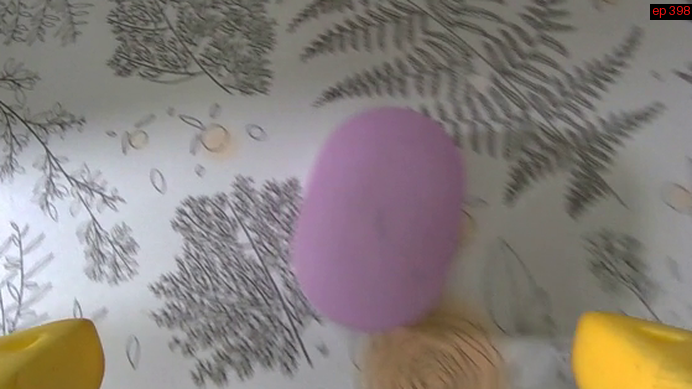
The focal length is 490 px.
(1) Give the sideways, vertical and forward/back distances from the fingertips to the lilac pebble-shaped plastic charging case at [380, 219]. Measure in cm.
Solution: right 1 centimeter, up 1 centimeter, forward 3 centimeters
